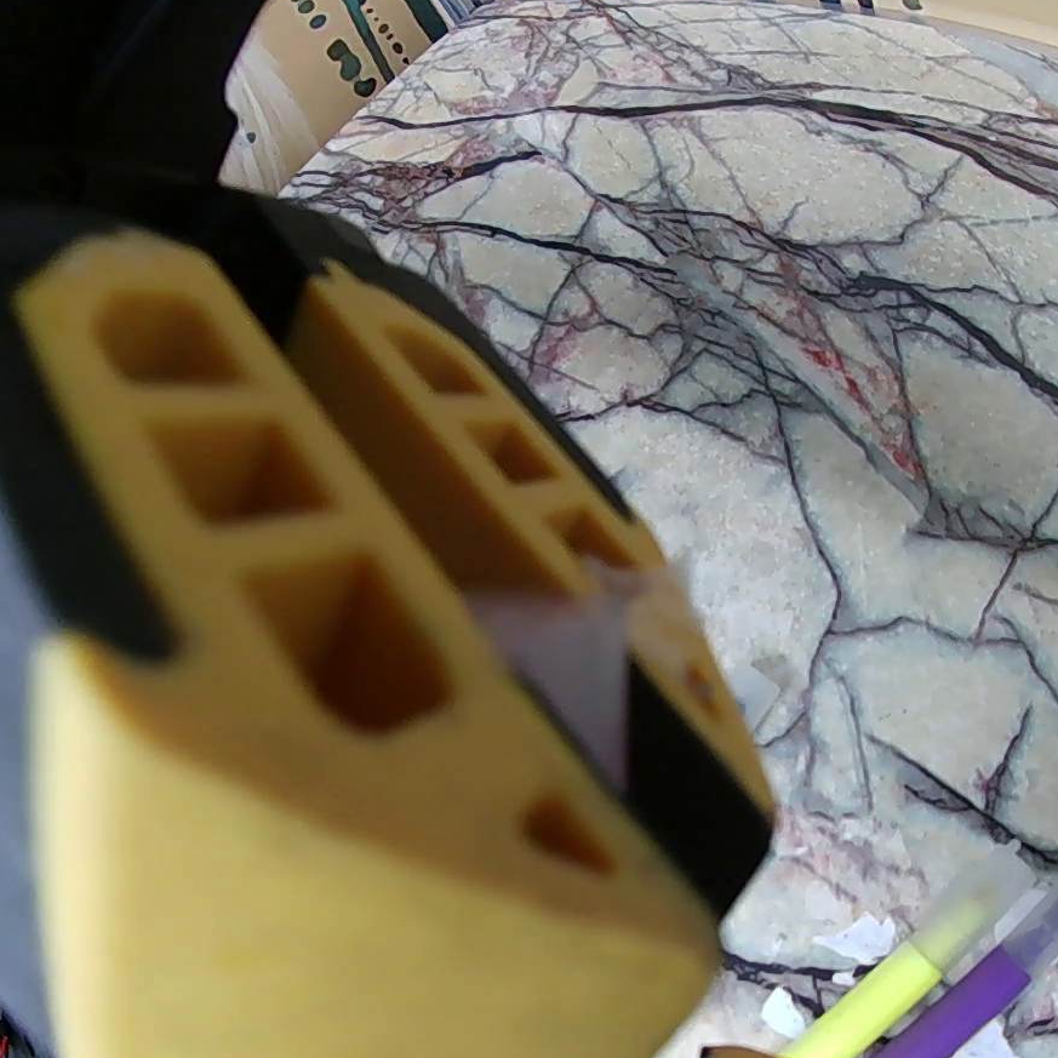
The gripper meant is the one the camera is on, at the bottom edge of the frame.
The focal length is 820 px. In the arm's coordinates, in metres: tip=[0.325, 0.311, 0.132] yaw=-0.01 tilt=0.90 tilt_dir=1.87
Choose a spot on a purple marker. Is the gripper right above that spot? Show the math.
Purple marker: at (970, 991)
Going straight down, the gripper lands at: (619, 1019)
Offset right in the picture ≈ 0.050 m
Offset up in the picture ≈ -0.014 m, ignoring height (the point only appears above the landing spot because of the viewpoint)
Picture right, in the arm's axes = (cos(yaw), sin(yaw)) = (cos(-0.01), sin(-0.01)) = (1.000, -0.010)
Picture up, in the arm's axes = (-sin(yaw), cos(yaw)) = (0.010, 1.000)
Move = offset right × picture right + offset up × picture up = 0.050 × (1.000, -0.010) + (-0.014) × (0.010, 1.000) = (0.050, -0.015) m
Goal = tip + move = (0.325, 0.311) + (0.050, -0.015) = (0.375, 0.296) m
Distance to move = √(0.050² + (-0.015)²) = 0.052 m
Lined up (within 0.02 m)? 0.052 ≥ 0.02, so no
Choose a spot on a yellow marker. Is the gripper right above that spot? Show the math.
Yellow marker: at (871, 991)
Going straight down, the gripper lands at: (619, 1019)
Offset right in the picture ≈ 0.024 m
Offset up in the picture ≈ -0.012 m, ignoring height (the point only appears above the landing spot because of the viewpoint)
Picture right, in the arm's axes = (cos(yaw), sin(yaw)) = (cos(-0.01), sin(-0.01)) = (1.000, -0.010)
Picture up, in the arm's axes = (-sin(yaw), cos(yaw)) = (0.010, 1.000)
Move = offset right × picture right + offset up × picture up = 0.024 × (1.000, -0.010) + (-0.012) × (0.010, 1.000) = (0.024, -0.012) m
Goal = tip + move = (0.325, 0.311) + (0.024, -0.012) = (0.349, 0.299) m
Distance to move = √(0.024² + (-0.012)²) = 0.027 m
Lined up (within 0.02 m)? 0.027 ≥ 0.02, so no
